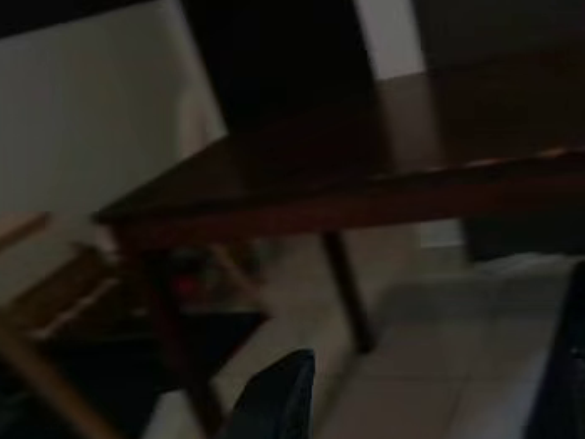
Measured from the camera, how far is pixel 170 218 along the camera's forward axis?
97.4 cm

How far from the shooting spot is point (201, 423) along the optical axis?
1.087 meters

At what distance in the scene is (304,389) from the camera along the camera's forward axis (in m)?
0.100

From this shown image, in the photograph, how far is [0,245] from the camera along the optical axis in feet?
3.221

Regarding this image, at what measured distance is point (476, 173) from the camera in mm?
745

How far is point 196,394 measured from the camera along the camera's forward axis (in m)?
1.075
